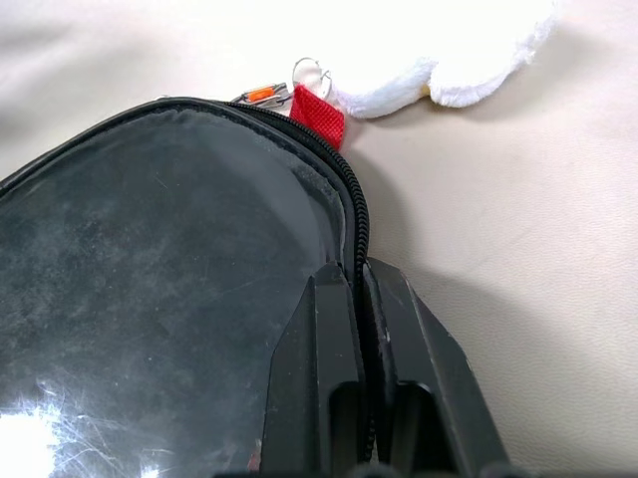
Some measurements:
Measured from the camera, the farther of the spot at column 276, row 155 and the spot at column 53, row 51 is the spot at column 53, row 51.
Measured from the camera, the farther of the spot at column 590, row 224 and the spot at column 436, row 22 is the spot at column 436, row 22.
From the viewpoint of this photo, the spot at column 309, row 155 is 116 mm away.
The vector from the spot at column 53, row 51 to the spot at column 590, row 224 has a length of 320 mm.
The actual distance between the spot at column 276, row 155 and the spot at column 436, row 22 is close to 79 mm.
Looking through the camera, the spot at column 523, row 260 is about 106 mm away.
